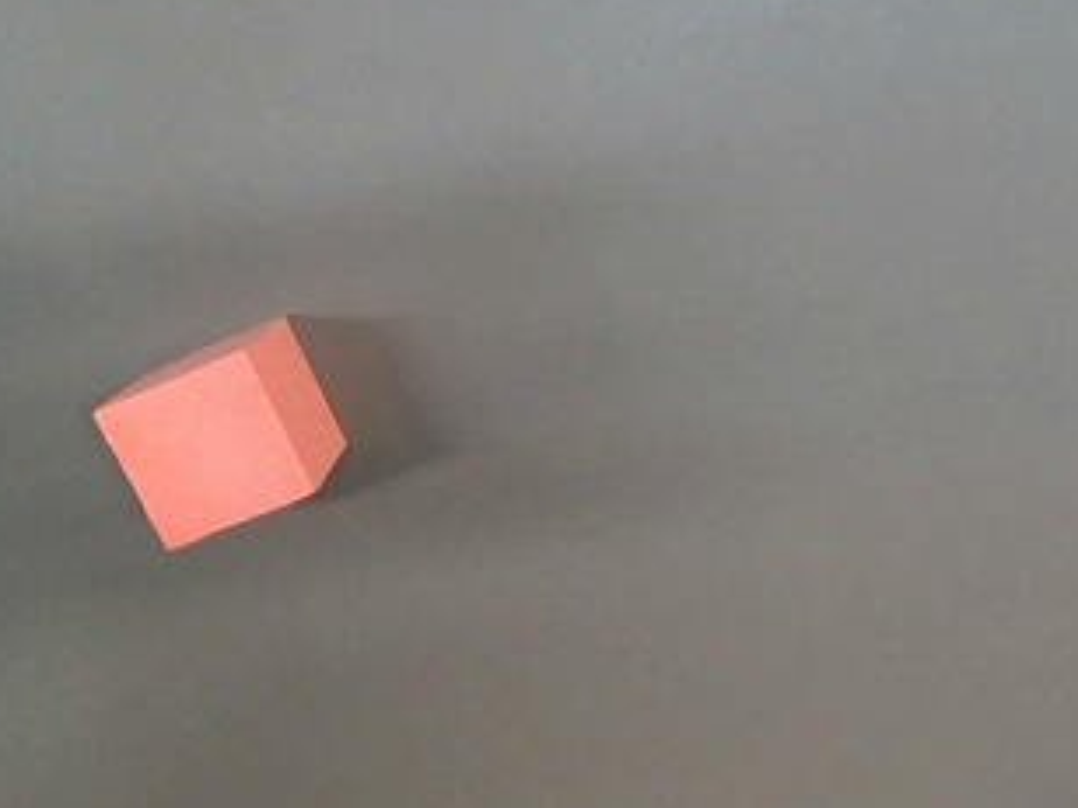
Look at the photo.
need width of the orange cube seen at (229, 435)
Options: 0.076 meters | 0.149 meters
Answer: 0.076 meters
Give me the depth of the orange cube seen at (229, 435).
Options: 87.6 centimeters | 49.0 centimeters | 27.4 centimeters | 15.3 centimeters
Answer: 49.0 centimeters
